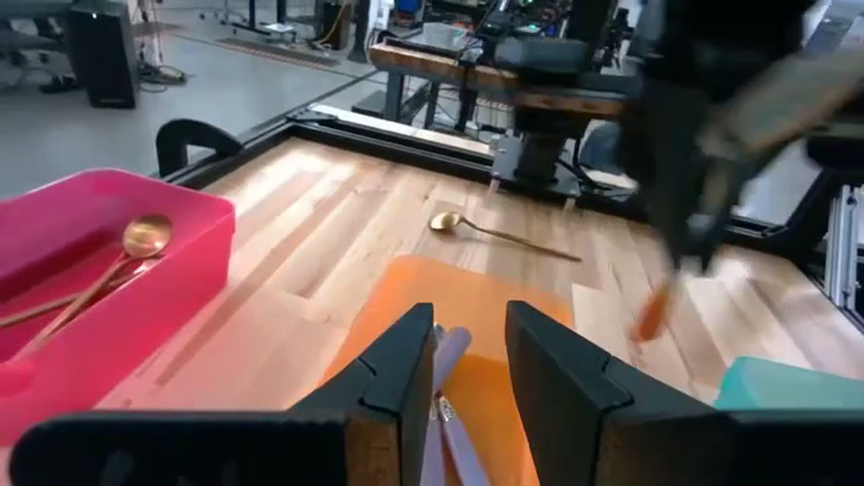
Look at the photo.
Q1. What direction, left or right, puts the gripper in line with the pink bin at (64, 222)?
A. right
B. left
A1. B

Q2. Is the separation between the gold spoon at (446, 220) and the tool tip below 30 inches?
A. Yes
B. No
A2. A

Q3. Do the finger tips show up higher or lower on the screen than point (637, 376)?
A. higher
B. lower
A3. A

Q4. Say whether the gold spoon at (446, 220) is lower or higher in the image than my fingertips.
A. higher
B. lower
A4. A

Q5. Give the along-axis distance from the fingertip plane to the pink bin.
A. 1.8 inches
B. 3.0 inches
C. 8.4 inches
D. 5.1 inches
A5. C

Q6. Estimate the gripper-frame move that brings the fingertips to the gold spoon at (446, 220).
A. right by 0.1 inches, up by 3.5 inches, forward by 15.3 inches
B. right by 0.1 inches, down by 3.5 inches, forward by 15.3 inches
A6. B

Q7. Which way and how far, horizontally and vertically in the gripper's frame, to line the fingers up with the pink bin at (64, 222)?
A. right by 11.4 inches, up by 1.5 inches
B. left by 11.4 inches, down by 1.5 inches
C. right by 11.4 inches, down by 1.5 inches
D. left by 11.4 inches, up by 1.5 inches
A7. B

